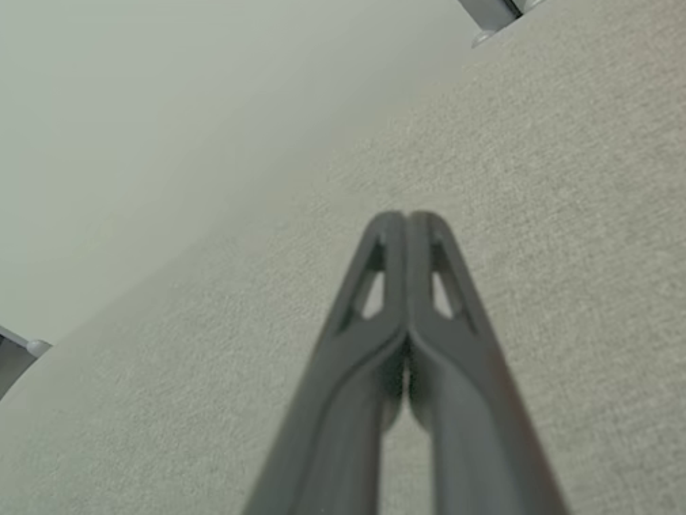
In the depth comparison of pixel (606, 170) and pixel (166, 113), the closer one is pixel (606, 170).
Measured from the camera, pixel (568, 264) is 23.9 cm away.
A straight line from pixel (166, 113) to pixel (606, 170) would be 67.4 cm long.
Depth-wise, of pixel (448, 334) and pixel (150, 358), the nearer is pixel (448, 334).
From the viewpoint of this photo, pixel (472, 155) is 32.7 cm away.
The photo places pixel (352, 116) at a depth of 79.2 cm.
